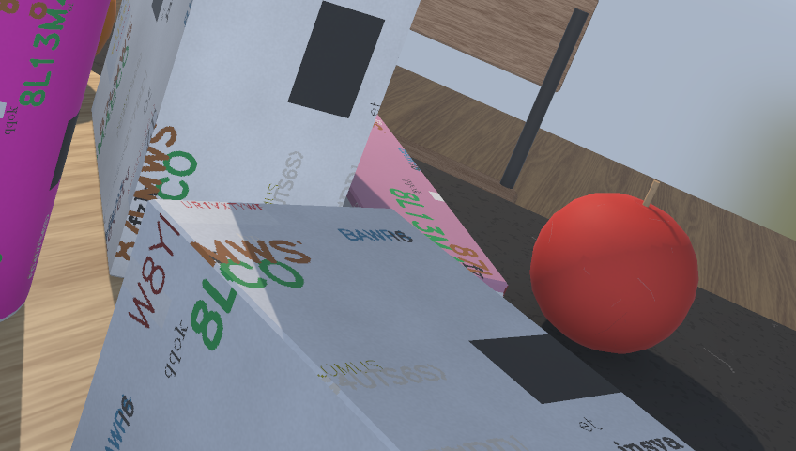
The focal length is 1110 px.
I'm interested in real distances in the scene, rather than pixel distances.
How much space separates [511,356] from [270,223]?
6.1cm

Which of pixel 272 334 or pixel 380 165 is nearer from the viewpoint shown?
pixel 272 334

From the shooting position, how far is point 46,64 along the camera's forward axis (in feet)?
0.856

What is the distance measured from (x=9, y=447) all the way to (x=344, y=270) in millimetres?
90

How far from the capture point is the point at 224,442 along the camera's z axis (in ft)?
0.702

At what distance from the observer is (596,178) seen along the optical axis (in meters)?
4.369

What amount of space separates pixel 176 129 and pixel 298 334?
143 mm

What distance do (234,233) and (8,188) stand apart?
0.071m

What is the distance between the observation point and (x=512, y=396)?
0.698ft

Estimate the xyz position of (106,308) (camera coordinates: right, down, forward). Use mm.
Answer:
(-86, 24, 327)

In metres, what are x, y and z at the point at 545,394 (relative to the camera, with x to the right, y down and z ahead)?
(0.029, 0.033, 0.219)

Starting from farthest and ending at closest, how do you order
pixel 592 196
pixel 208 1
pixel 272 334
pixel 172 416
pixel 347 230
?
1. pixel 592 196
2. pixel 208 1
3. pixel 347 230
4. pixel 172 416
5. pixel 272 334

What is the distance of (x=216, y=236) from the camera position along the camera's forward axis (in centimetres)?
23.0

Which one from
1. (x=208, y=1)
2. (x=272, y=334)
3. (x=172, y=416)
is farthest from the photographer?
(x=208, y=1)

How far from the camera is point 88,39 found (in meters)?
0.272

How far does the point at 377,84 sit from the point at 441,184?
216 mm

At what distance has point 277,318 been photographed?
0.207 metres

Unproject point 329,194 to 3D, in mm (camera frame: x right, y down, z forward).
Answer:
(-22, -10, 354)

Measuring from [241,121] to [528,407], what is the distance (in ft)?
0.516

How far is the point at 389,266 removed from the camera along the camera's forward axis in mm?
249

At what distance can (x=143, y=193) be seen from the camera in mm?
336

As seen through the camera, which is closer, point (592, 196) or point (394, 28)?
point (394, 28)

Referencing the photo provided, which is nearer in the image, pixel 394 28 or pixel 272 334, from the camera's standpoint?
pixel 272 334
